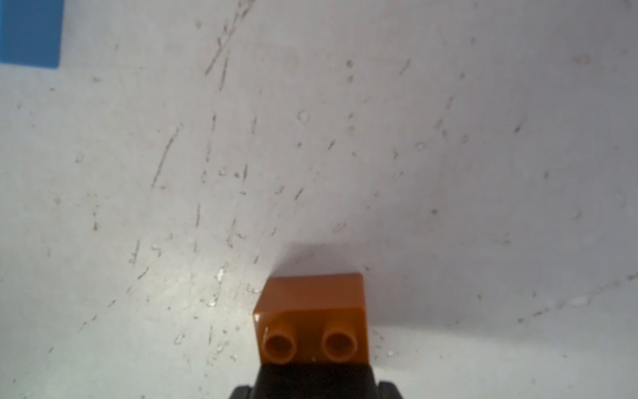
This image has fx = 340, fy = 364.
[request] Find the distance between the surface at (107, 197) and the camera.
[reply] Roughly 11.1 centimeters from the viewpoint.
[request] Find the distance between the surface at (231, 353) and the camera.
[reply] Roughly 12.2 centimeters from the viewpoint.
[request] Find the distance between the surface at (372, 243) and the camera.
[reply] Roughly 10.8 centimeters from the viewpoint.
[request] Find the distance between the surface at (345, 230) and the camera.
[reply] Roughly 10.8 centimeters from the viewpoint.
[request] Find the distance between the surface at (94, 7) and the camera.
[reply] Roughly 9.7 centimeters from the viewpoint.
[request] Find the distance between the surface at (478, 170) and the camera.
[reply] Roughly 10.0 centimeters from the viewpoint.
